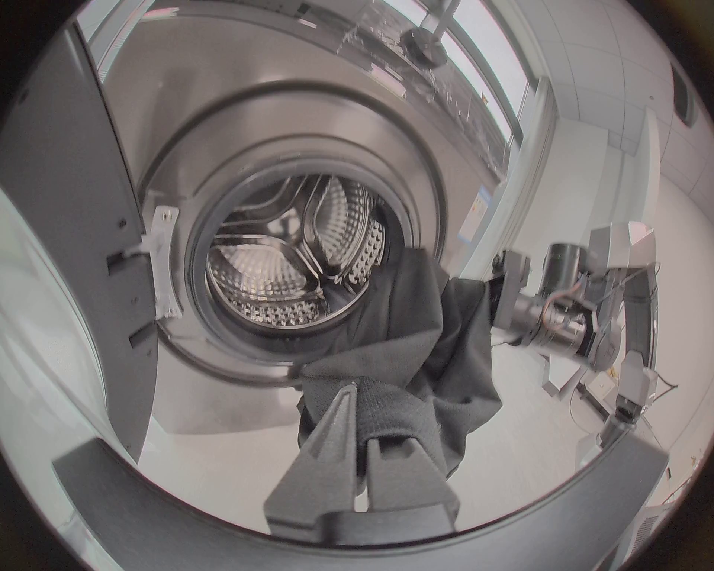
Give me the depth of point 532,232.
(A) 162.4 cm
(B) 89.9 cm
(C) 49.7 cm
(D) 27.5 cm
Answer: (A) 162.4 cm
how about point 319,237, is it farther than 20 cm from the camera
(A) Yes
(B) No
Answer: (A) Yes
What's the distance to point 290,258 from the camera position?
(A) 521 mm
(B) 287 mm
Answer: (A) 521 mm
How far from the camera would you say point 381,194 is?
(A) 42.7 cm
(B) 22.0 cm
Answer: (B) 22.0 cm
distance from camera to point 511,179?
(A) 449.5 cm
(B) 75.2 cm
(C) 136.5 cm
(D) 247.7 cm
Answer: (C) 136.5 cm
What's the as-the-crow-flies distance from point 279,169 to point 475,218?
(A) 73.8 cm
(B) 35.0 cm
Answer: (B) 35.0 cm
